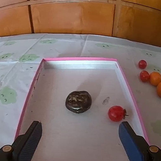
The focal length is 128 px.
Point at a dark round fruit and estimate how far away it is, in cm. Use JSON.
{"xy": [79, 102], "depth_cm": 21.0}
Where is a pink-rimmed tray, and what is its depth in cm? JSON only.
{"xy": [129, 93], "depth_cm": 22.7}
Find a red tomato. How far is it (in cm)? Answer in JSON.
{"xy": [115, 113], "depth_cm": 19.7}
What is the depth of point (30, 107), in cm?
22.2
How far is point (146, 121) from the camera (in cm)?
21.3
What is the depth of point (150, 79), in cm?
28.6
